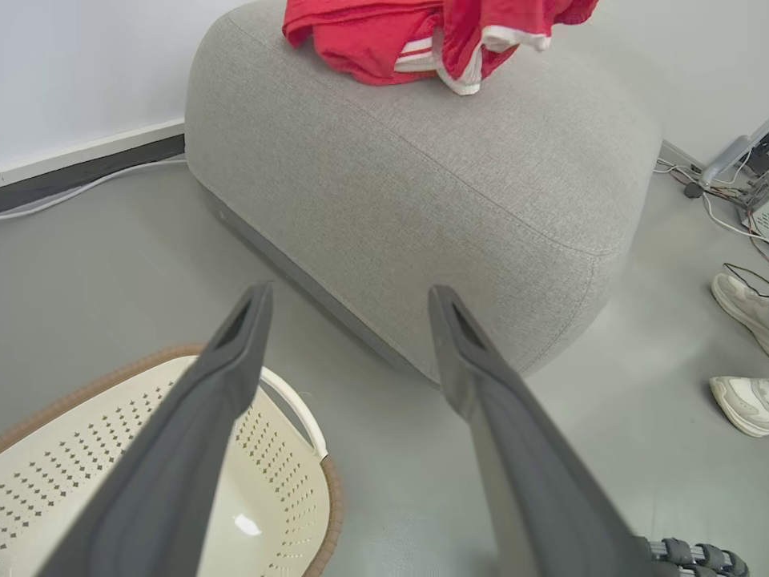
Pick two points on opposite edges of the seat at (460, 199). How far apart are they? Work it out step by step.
Physical span ~ 51.1 cm
Edges: (193, 174), (640, 216)
Span in the image = sqrt((640 - 193)**2 + (216 - 174)**2) = 449 px
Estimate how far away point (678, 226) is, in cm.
100.6
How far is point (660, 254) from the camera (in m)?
0.891
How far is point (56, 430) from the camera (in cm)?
28.2
